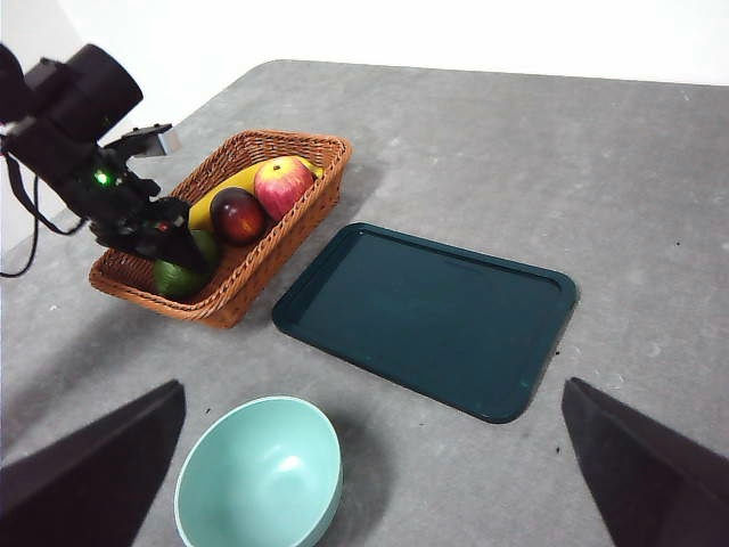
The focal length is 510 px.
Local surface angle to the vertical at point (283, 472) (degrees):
74
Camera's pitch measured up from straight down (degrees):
46
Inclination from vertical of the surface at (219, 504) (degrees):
33
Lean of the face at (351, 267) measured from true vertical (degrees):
90
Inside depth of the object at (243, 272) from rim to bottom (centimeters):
5.8
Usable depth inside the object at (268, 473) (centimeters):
5.2
